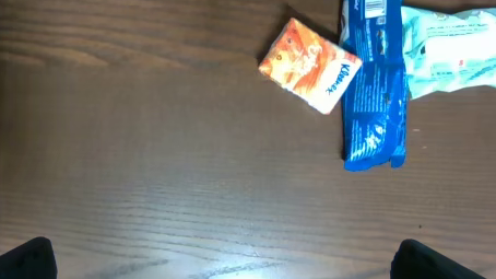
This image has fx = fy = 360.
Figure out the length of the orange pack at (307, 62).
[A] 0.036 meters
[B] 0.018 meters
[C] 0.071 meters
C
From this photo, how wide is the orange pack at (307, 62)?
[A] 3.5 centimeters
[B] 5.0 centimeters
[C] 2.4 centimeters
B
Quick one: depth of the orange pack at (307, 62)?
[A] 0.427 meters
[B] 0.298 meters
B
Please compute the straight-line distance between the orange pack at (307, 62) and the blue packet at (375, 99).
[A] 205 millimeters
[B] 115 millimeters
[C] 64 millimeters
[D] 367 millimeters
C
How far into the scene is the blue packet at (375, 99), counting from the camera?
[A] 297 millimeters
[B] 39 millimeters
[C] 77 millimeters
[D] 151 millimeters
A
